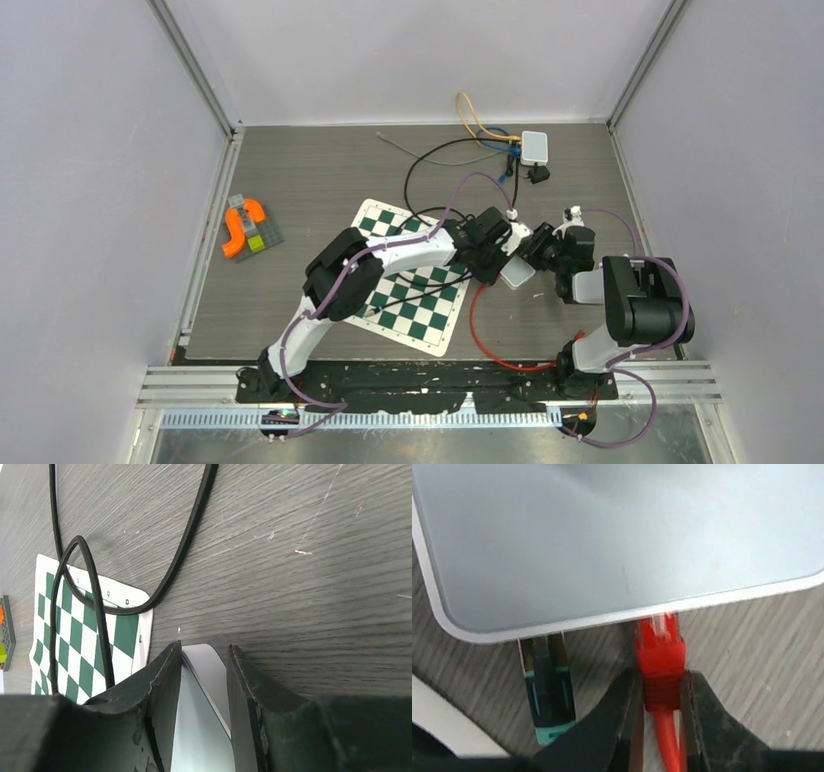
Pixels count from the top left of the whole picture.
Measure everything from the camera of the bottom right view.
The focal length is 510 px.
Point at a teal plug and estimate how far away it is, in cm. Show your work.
Location: (547, 683)
Opposite edges: (528, 693), (570, 685)
Apparent size = √((570 − 528)² + (693 − 685)²) = 43 px
Actual size ≈ 1.2 cm
Distance = focal length × actual size / apparent size = 510 × 1.2 / 43 = 14.2 cm
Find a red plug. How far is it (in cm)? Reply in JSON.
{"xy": [658, 651], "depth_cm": 13.8}
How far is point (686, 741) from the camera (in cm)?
9.4
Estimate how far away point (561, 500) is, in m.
0.117
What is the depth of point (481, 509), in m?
0.116
